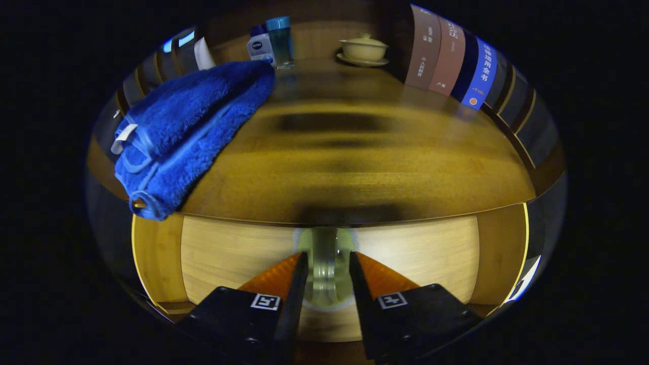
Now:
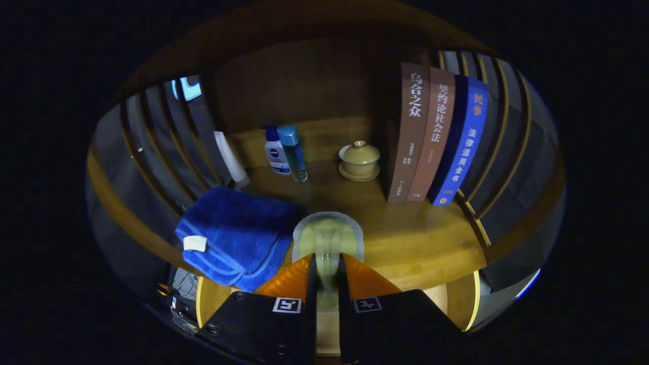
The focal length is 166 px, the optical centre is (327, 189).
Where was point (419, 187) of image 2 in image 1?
[443, 76]
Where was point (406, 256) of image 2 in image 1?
[454, 142]
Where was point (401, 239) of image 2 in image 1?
[437, 119]
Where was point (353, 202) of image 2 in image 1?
[357, 79]
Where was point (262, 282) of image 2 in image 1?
[178, 172]
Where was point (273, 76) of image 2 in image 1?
out of view
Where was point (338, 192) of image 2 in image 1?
[335, 72]
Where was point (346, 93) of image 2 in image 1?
out of view
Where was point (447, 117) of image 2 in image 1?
out of view
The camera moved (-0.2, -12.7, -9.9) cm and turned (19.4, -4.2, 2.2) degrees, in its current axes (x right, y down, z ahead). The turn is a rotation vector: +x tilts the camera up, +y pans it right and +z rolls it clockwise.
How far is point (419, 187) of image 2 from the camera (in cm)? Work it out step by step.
Match in image 1: (443, 76)
Lens distortion: too large to triangulate
Depth ≈ 26.0 cm
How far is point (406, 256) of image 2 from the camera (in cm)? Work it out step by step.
Match in image 1: (454, 142)
Lens distortion: too large to triangulate
Depth ≈ 20.6 cm
